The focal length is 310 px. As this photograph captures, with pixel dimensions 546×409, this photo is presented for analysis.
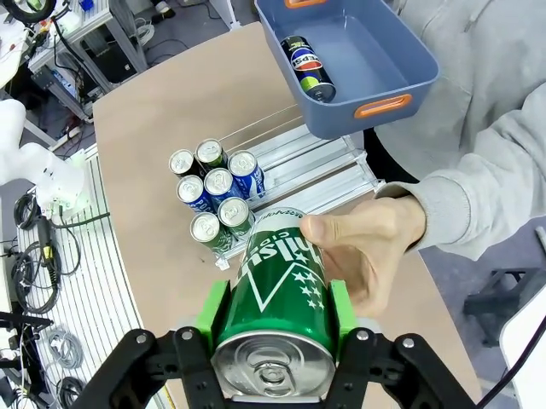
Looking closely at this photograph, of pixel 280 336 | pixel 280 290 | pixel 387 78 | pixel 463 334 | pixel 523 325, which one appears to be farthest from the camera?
pixel 463 334

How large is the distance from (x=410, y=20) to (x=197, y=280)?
25.48 inches

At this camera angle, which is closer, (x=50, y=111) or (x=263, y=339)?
(x=263, y=339)

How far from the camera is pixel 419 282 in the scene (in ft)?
1.85

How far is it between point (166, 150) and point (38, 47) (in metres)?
1.46

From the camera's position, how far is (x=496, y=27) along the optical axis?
0.28 metres

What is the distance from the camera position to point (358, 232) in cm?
21.5

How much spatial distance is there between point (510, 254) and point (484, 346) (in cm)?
54.3

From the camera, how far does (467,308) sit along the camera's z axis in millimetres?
1305

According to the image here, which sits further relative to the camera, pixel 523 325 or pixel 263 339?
pixel 523 325

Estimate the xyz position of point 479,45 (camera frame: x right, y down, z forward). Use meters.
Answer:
(0.302, -0.243, 0.323)

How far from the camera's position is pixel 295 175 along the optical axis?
0.66m

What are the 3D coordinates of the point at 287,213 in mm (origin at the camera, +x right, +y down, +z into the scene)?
(10, 1, 206)

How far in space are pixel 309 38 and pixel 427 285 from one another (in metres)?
0.53

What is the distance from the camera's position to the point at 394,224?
227 mm

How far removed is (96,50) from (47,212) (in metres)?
1.74

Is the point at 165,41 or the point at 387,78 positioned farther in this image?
the point at 165,41

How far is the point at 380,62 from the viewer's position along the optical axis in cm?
44.4

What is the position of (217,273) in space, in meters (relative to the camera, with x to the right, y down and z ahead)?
(-0.114, 0.125, 0.623)

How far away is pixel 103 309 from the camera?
76.0cm

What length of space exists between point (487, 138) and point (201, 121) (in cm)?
63.5

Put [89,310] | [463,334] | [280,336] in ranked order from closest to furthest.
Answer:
[280,336], [89,310], [463,334]

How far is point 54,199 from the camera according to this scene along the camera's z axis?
0.81 meters
